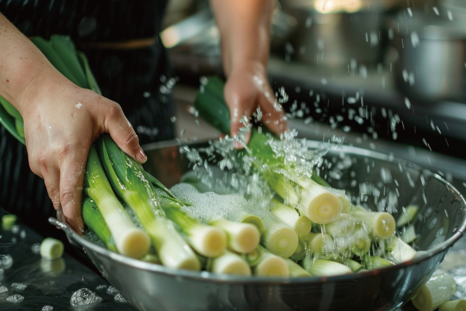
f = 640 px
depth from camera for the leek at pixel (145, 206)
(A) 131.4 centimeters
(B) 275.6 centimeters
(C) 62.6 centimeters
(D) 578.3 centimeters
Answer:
(C) 62.6 centimeters
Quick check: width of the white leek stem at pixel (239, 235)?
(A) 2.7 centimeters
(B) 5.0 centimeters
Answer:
(A) 2.7 centimeters
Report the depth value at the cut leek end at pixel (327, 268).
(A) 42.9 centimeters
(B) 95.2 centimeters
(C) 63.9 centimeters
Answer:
(C) 63.9 centimeters
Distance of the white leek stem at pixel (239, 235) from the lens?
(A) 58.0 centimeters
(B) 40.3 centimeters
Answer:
(A) 58.0 centimeters
